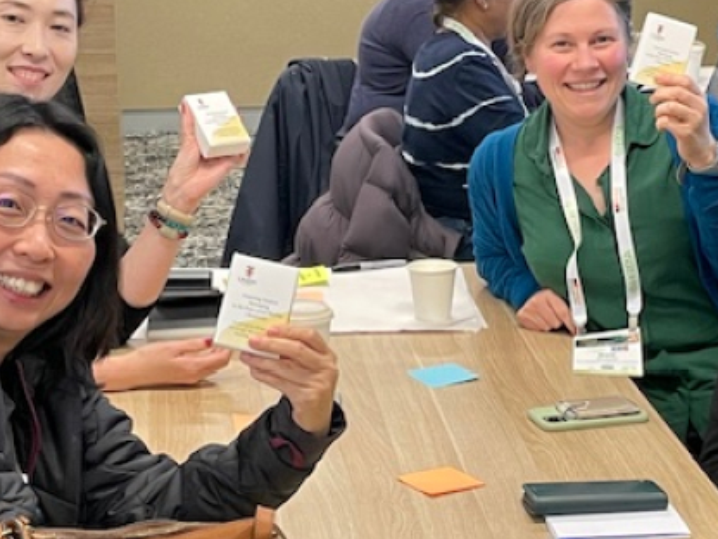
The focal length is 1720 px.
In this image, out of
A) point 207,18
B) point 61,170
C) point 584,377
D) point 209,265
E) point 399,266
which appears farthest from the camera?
point 207,18

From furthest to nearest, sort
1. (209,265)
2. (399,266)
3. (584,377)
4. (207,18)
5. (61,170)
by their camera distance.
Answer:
1. (207,18)
2. (209,265)
3. (399,266)
4. (584,377)
5. (61,170)

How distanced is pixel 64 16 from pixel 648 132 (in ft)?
3.69

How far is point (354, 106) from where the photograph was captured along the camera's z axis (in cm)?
495

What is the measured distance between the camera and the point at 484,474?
2.48m

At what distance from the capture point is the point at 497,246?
135 inches

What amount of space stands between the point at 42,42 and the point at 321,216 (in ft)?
3.94

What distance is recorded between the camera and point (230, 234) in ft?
15.8

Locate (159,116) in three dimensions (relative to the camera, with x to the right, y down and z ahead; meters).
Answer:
(-1.04, -0.80, 9.06)

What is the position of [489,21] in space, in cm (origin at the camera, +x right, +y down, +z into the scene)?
(36, -68, 472)

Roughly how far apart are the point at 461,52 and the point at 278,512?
226 cm

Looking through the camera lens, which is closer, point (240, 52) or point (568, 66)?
point (568, 66)

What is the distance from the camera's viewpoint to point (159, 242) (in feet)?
9.55

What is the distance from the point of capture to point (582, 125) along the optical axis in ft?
10.9

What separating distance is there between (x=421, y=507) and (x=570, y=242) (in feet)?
3.36

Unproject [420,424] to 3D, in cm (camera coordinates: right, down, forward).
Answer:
(10, 24, 270)

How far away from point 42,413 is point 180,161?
72cm

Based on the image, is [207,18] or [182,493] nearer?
[182,493]

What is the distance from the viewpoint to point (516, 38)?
3549 mm

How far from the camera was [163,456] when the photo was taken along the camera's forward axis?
7.81ft

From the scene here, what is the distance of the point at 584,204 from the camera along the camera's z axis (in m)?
3.28

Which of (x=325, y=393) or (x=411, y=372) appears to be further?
(x=411, y=372)

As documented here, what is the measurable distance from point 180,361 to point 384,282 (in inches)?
27.3
